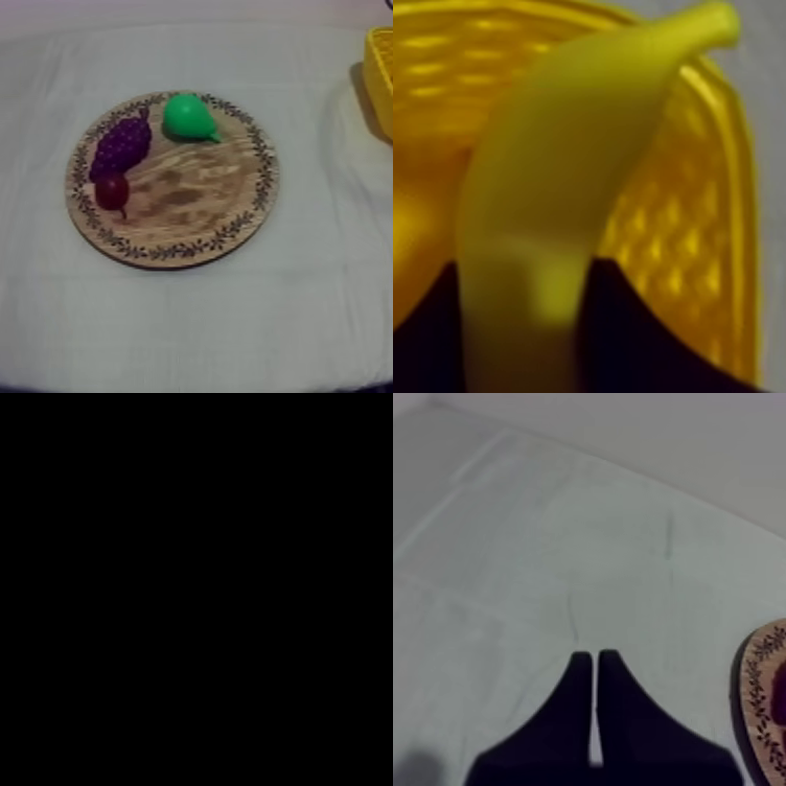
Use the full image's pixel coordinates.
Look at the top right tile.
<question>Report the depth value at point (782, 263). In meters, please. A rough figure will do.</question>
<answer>Approximately 0.32 meters</answer>
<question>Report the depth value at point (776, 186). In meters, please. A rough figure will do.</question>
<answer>Approximately 0.32 meters</answer>
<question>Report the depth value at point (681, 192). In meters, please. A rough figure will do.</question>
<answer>Approximately 0.23 meters</answer>
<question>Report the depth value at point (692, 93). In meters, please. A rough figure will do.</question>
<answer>Approximately 0.21 meters</answer>
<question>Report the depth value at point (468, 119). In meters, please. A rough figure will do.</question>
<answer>Approximately 0.27 meters</answer>
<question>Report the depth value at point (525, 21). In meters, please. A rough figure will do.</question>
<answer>Approximately 0.20 meters</answer>
